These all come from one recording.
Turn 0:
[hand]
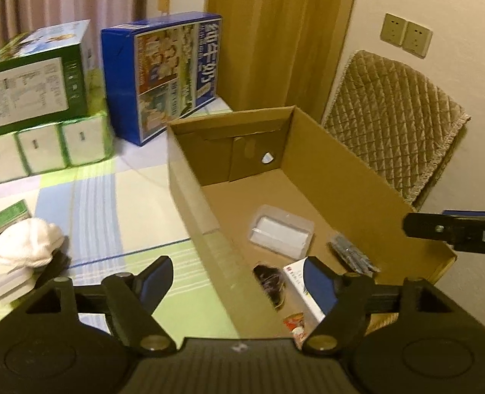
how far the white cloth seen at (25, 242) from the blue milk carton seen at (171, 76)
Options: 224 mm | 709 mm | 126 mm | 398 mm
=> 398 mm
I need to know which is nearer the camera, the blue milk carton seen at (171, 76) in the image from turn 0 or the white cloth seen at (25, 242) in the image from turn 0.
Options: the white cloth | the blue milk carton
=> the white cloth
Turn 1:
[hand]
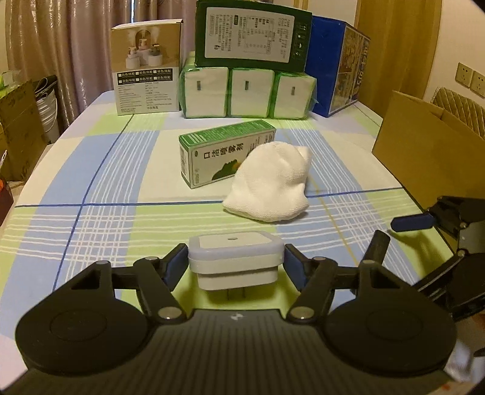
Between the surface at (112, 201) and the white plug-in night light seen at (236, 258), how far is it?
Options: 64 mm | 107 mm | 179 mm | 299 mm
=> 179 mm
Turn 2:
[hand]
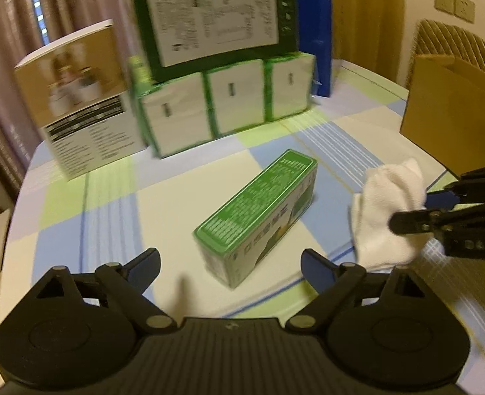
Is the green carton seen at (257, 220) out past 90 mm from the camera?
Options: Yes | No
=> Yes
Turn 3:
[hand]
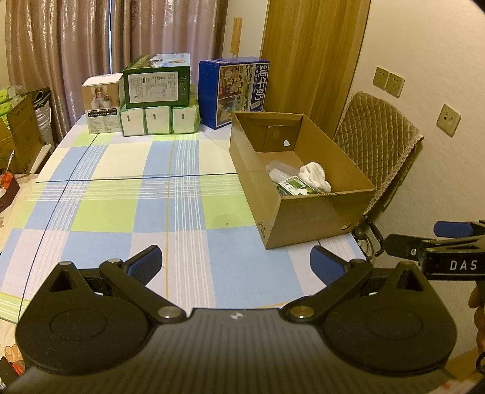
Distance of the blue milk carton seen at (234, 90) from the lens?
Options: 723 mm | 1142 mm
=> 723 mm
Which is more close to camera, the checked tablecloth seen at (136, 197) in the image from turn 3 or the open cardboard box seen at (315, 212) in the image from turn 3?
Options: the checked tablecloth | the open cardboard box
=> the open cardboard box
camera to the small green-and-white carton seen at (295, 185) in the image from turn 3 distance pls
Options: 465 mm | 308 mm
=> 465 mm
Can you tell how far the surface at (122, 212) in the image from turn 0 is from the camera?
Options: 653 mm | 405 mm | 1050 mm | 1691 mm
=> 405 mm
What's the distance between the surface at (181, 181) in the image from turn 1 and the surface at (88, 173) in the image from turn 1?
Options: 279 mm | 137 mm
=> 137 mm
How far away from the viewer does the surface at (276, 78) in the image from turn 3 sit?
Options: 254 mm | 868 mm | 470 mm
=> 868 mm
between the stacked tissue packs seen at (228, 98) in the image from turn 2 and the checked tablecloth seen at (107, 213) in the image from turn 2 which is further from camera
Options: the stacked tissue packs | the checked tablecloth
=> the stacked tissue packs
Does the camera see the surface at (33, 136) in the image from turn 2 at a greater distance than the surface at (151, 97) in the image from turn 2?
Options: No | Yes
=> Yes
